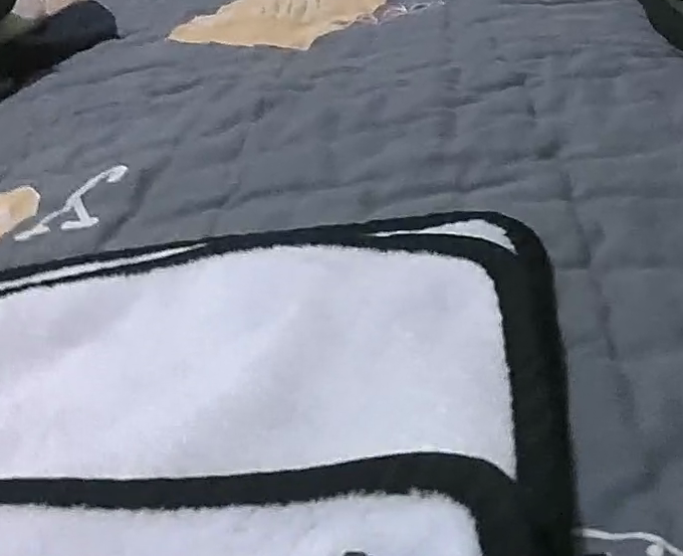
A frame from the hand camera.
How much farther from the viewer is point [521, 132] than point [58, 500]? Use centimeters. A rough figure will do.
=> The distance from the camera to point [521, 132] minus the distance to point [58, 500] comes out to 16 cm.
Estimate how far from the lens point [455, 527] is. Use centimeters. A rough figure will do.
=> The distance between the lens and point [455, 527] is 15 cm.
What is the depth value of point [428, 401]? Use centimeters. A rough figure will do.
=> Point [428, 401] appears at a camera distance of 20 cm.
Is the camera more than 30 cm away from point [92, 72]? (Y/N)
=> Y
